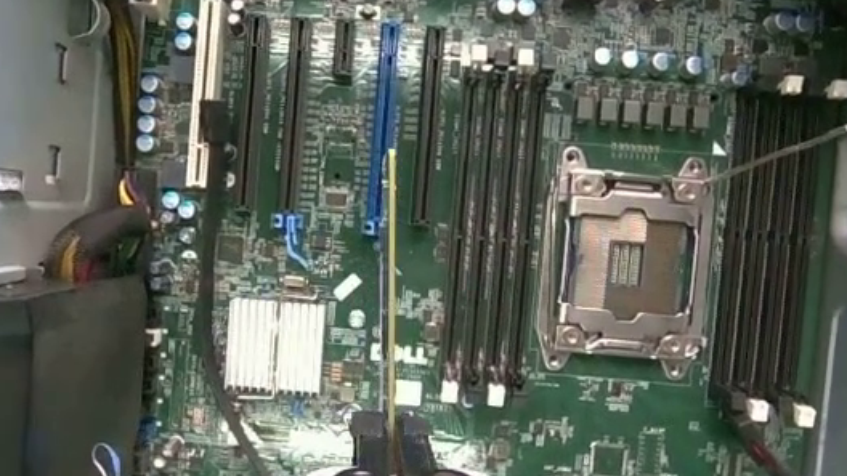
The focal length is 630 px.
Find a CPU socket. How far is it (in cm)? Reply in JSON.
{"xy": [628, 234], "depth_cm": 28.5}
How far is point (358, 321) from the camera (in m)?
0.291
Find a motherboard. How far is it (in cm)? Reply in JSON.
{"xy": [485, 133], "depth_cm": 28.5}
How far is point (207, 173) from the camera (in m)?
0.277
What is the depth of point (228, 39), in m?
0.291
